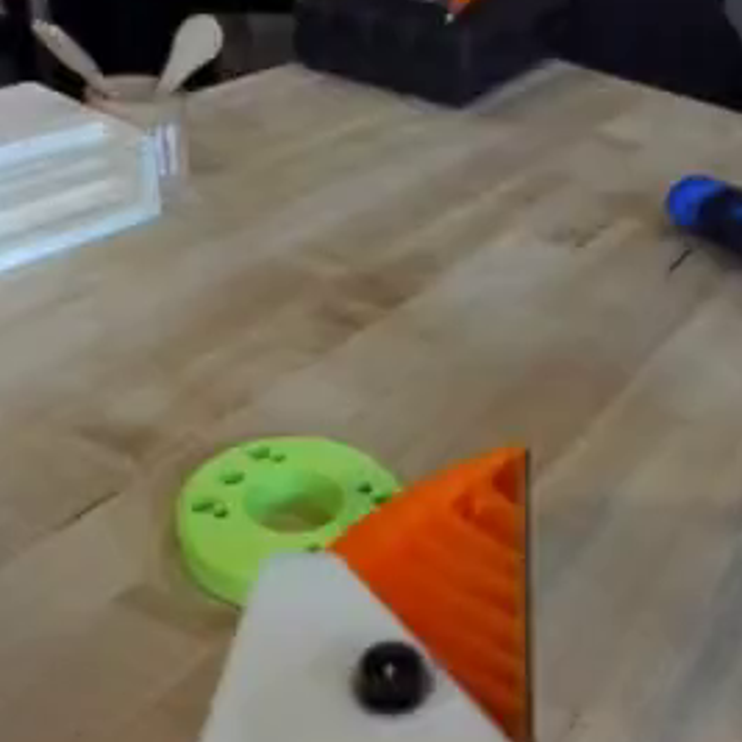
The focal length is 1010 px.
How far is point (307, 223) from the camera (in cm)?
65.8
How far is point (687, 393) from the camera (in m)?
0.549
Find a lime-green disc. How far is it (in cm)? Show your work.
Location: (276, 496)
Opposite edges: (183, 558), (350, 448)
Size in pixels = √((350 − 183)² + (558 − 448)²) = 200 px
Actual size ≈ 8.3 cm
Depth = focal length × actual size / size in pixels = 1010 × 8.3 / 200 = 41.9 cm
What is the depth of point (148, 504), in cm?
42.5
